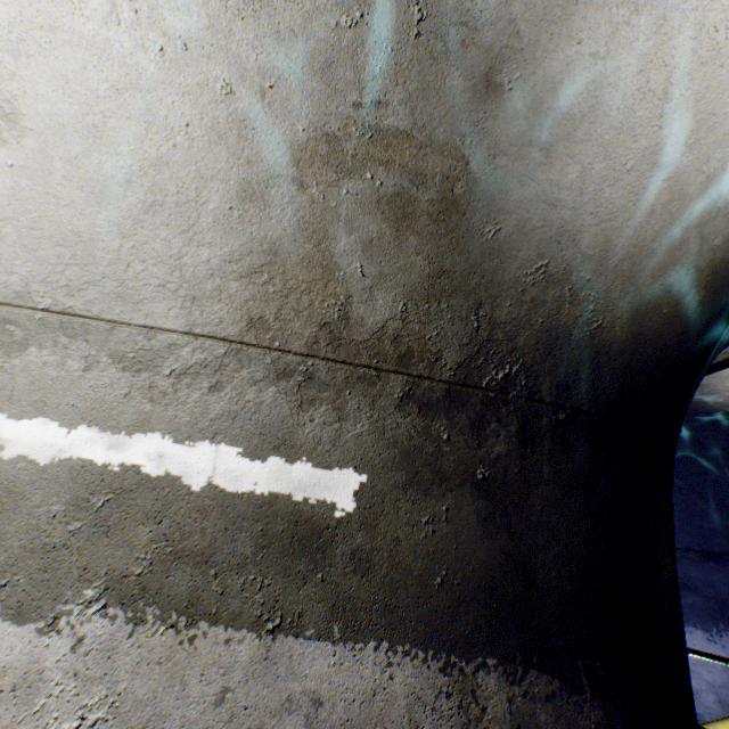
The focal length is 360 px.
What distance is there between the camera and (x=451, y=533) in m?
1.29

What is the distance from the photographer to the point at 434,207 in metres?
1.46

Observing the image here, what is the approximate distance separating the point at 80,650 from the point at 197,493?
1.65ft

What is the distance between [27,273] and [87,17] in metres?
0.97

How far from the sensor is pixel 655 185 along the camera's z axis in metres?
1.49

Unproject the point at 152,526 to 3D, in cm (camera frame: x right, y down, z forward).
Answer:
(-69, 53, 119)

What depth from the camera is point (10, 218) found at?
56.7 inches

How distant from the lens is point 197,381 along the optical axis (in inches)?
53.4

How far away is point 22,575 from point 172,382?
715 mm

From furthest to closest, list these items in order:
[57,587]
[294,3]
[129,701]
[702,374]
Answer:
[702,374]
[294,3]
[57,587]
[129,701]

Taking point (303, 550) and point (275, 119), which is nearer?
point (303, 550)

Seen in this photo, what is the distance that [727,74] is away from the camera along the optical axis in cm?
137

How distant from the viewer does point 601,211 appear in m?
1.50

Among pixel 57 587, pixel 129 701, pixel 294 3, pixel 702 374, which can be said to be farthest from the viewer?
pixel 702 374

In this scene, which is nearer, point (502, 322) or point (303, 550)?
point (303, 550)

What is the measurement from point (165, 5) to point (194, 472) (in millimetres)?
1672

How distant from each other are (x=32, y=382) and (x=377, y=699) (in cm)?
158

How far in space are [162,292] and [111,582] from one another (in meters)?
1.00

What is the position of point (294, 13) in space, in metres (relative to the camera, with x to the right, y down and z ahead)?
(-0.25, -1.26, 1.30)

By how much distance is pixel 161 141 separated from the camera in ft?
4.65

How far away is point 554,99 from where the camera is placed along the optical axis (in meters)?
1.38

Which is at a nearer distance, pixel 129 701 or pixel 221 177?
pixel 129 701

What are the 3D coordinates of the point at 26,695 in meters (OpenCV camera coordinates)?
(-0.94, 0.92, 1.01)
